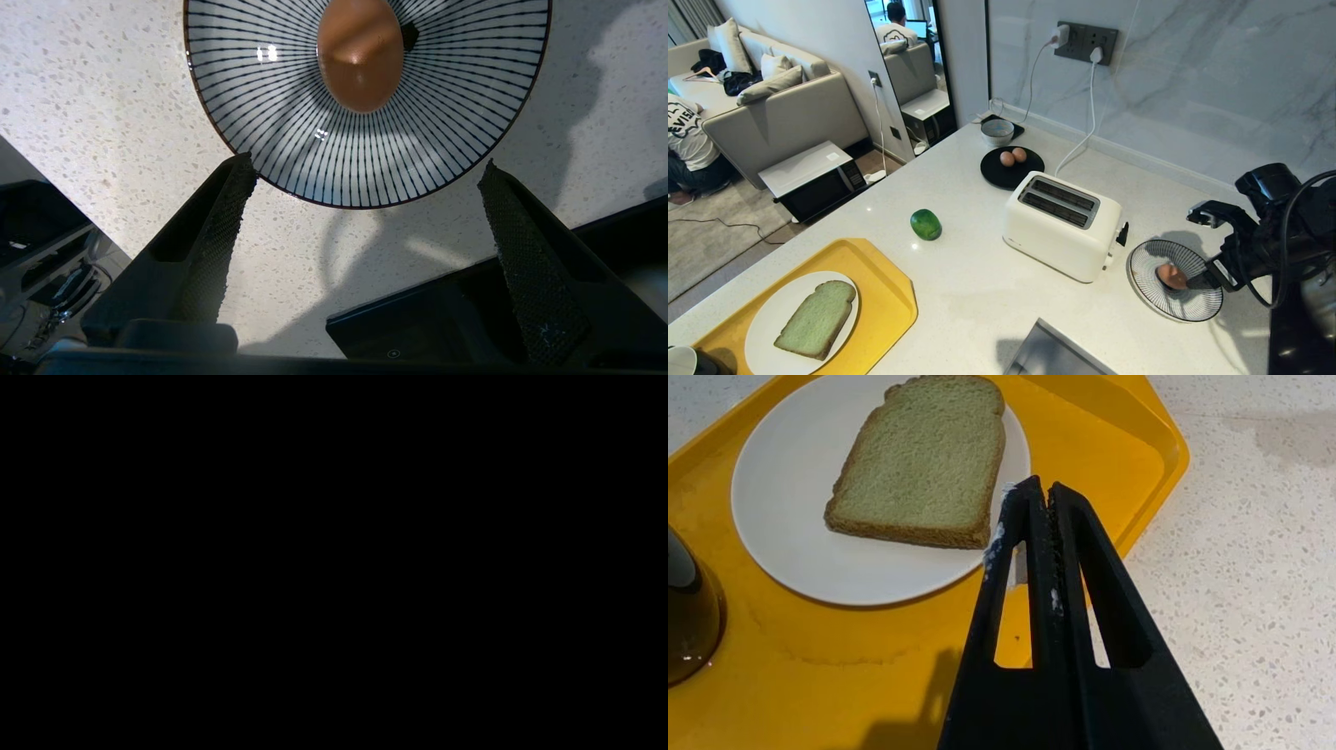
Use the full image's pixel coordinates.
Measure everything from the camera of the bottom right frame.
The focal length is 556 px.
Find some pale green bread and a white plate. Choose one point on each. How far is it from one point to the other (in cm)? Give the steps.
Pale green bread: at (921, 457), depth ≈ 36.6 cm
White plate: at (788, 490), depth ≈ 37.5 cm
Offset across the image ≈ 9.4 cm
Depth offset = 37.5 − 36.6 = 0.9 cm
Total distance = √(offset across the image² + depth offset²) = √(9.4² + 0.9²) = 9.4 cm
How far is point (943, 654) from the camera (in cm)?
32.7
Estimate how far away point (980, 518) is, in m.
0.339
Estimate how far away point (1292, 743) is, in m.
0.299
